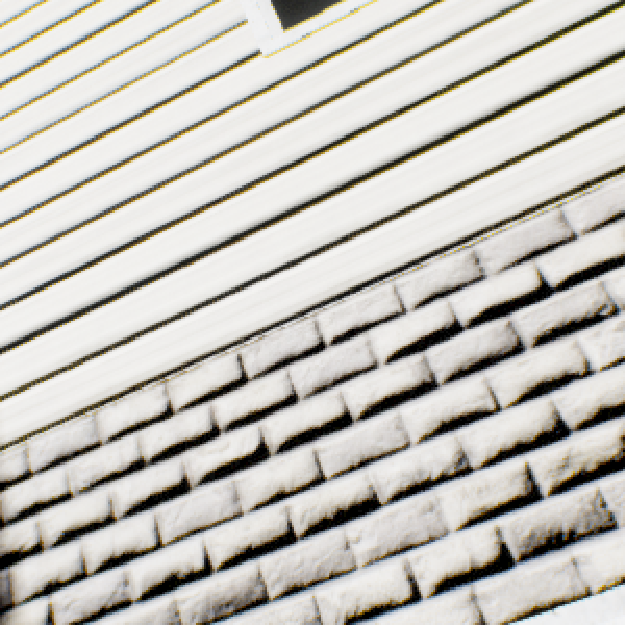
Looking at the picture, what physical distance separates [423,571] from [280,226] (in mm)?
1089

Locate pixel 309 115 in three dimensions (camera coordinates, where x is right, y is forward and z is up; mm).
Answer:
(-14, 2231, 670)

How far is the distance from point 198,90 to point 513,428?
159 centimetres

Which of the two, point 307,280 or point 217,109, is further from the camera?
point 217,109

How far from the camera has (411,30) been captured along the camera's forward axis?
2216 mm

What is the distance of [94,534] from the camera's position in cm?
200

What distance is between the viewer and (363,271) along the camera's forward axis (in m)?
2.01

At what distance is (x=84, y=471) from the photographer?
207 centimetres

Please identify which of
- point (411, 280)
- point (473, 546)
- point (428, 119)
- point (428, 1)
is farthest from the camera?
point (428, 1)

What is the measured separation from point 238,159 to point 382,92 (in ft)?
1.74

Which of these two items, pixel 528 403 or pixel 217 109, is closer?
pixel 528 403

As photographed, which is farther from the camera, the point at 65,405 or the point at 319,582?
the point at 65,405

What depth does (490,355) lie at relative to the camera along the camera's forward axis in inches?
72.2

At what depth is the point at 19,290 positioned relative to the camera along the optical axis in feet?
7.73

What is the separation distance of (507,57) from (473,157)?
1.18 ft

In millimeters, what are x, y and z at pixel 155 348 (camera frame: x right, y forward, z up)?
(-509, 2130, -113)

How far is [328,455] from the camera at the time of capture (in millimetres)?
1875

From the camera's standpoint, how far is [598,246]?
184cm

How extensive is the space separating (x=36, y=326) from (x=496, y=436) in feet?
5.11

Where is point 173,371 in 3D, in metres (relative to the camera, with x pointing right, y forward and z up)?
(-0.44, 2.09, -0.18)

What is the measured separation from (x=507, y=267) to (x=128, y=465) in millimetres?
1266

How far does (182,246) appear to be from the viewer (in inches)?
87.3

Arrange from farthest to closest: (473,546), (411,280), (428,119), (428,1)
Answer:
(428,1), (428,119), (411,280), (473,546)
